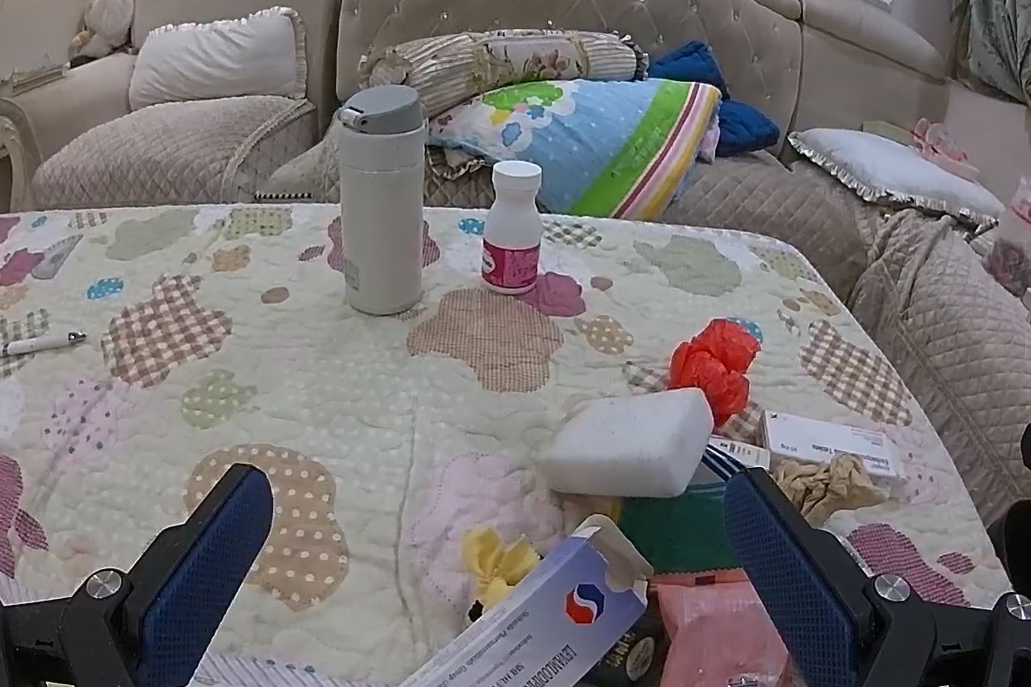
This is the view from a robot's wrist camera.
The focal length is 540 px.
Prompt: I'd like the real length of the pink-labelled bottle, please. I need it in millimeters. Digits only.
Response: 113

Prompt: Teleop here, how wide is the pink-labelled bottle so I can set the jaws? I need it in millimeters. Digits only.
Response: 48

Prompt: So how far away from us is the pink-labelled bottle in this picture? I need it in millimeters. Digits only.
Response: 435

